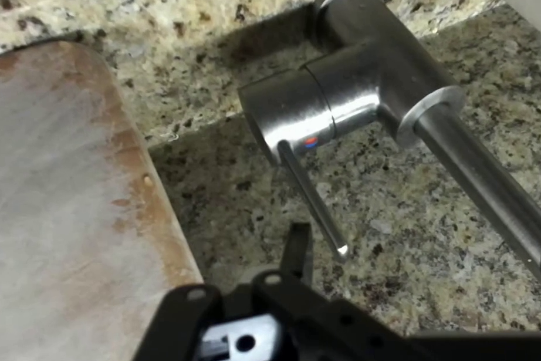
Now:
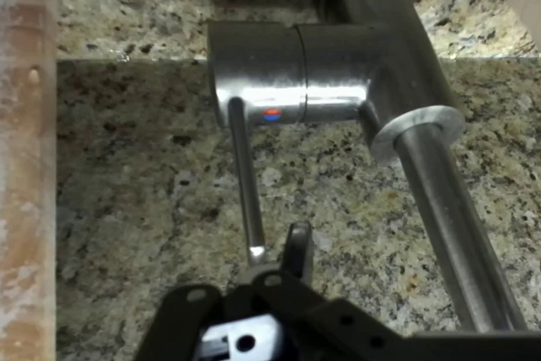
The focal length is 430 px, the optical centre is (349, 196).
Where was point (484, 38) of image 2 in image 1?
[456, 5]
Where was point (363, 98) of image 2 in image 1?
[377, 102]
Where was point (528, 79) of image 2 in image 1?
[508, 25]
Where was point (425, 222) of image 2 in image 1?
[459, 183]
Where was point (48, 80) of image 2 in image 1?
[156, 180]
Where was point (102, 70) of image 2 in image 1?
[162, 152]
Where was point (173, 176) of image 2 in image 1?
[249, 216]
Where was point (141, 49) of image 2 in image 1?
[185, 124]
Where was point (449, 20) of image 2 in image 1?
[421, 4]
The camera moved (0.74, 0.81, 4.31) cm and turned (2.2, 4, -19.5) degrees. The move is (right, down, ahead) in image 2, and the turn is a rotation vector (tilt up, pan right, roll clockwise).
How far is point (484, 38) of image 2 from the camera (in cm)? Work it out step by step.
Match in image 1: (456, 5)
Lens distortion: small
Without the rotation = (456, 5) rotated by (-2.2, -4, 19.5) degrees = (476, 67)
Shift in y = 67 − 38 = 29 px
Pixels from centre = 67 − 196 = -129 px
Depth = (focal length × move down − pixels from centre × move ahead) / shift = (430 × 0.81 − (-129) × 4.31) / 29 = (348.3 − (-555.99)) / 29 = 904.29 / 29 = 31.2 cm
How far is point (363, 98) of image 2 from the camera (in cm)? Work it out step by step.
Match in image 1: (377, 102)
Lens distortion: small
Without the rotation = (377, 102) rotated by (-2.2, -4, 19.5) degrees = (374, 129)
Shift in y = 129 − 98 = 31 px
Pixels from centre = 129 − 196 = -67 px
Depth = (focal length × move down − pixels from centre × move ahead) / shift = (430 × 0.81 − (-67) × 4.31) / 31 = (348.3 − (-288.77)) / 31 = 637.07 / 31 = 20.6 cm
